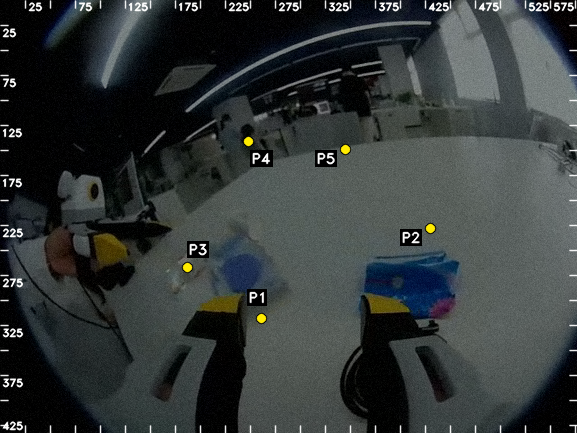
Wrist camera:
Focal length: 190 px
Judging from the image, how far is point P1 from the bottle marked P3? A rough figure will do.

22 centimetres

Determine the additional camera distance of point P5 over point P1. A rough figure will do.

68 centimetres

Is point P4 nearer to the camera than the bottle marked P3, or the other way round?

the bottle marked P3

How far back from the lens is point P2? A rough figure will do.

29 centimetres

